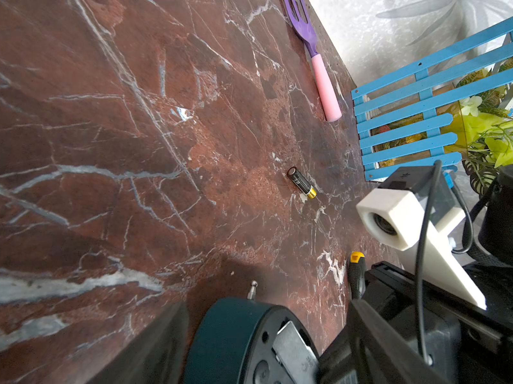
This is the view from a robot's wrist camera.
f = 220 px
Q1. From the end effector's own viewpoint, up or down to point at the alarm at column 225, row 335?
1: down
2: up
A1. 1: down

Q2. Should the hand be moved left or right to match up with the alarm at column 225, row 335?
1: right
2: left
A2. 2: left

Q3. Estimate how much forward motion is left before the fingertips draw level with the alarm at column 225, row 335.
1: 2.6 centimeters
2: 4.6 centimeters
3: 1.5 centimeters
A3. 3: 1.5 centimeters

